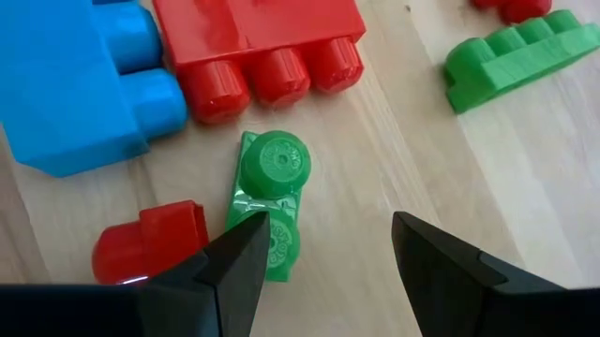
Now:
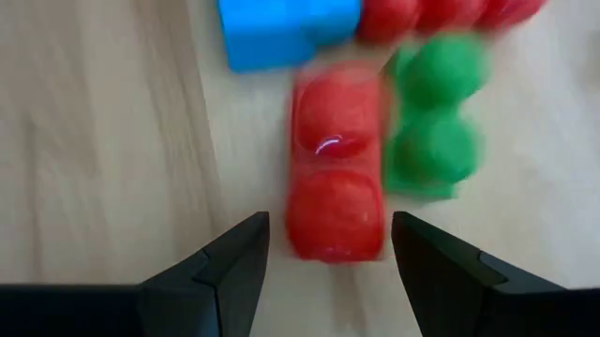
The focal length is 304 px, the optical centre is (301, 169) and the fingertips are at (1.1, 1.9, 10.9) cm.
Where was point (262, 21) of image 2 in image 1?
[65, 143]
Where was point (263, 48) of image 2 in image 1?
[81, 157]
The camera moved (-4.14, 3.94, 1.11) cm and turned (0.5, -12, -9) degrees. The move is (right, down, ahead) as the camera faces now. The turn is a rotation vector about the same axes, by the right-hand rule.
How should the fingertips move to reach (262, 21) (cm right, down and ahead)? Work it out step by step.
In image 1: (65, 143)
Lens distortion: small
Without the rotation = (65, 143) rotated by (-0.5, 12, 9) degrees = (159, 121)
Parallax in x = 159 − 262 = -103 px
Pixels from centre = 159 − 301 = -142 px
Depth = (focal length × move right − pixels from centre × move ahead) ÷ parallax = (304 × (-4.14) − (-142) × 1.11) ÷ (-103) = (-1258.56 − (-157.62)) ÷ (-103) = -1100.94 ÷ (-103) = 10.7 cm
Right of the camera = (x − centre x) × depth ÷ focal length = (262 − 301) × 10.7 ÷ 304 = -1.4 cm
Down from the camera = (y − centre y) × depth ÷ focal length = (21 − 169) × 10.7 ÷ 304 = -5.2 cm
Offset = (right, down, depth) − fingertips = (-1.4, -5.2, 10.7) − (1.1, 1.9, 10.9) = (-2.5, -7.1, -0.2) cm
Between the fingers? no
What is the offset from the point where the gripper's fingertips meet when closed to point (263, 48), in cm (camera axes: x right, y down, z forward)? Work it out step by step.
In image 1: (81, 157)
Lens distortion: small
Without the rotation = (81, 157) rotated by (-0.5, 12, 9) degrees = (170, 135)
Parallax in x = 170 − 263 = -93 px
Pixels from centre = 170 − 301 = -131 px
Depth = (focal length × move right − pixels from centre × move ahead) ÷ parallax = (304 × (-4.14) − (-131) × 1.11) ÷ (-93) = (-1258.56 − (-145.41)) ÷ (-93) = -1113.15 ÷ (-93) = 12.0 cm
Right of the camera = (x − centre x) × depth ÷ focal length = (263 − 301) × 12.0 ÷ 304 = -1.5 cm
Down from the camera = (y − centre y) × depth ÷ focal length = (48 − 169) × 12.0 ÷ 304 = -4.8 cm
Offset = (right, down, depth) − fingertips = (-1.5, -4.8, 12.0) − (1.1, 1.9, 10.9) = (-2.6, -6.7, 1.1) cm
Between the fingers? no
